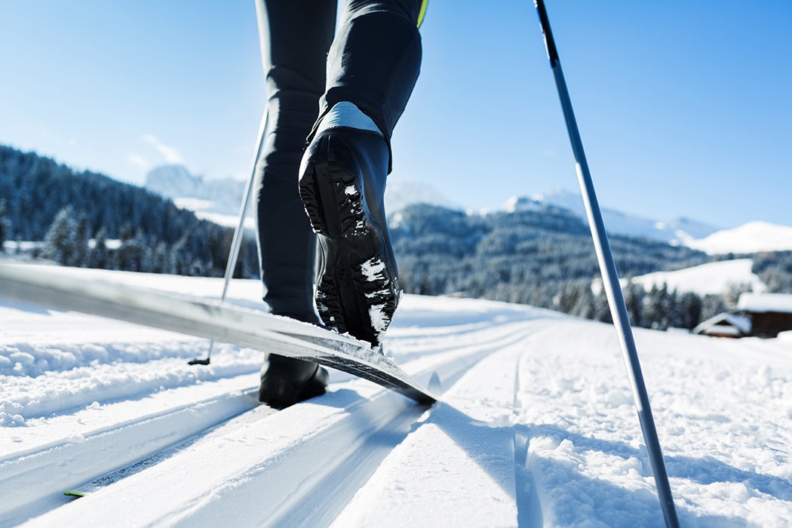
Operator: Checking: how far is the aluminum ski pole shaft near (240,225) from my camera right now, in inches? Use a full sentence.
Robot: The aluminum ski pole shaft near (240,225) sits 49.5 inches from the camera.
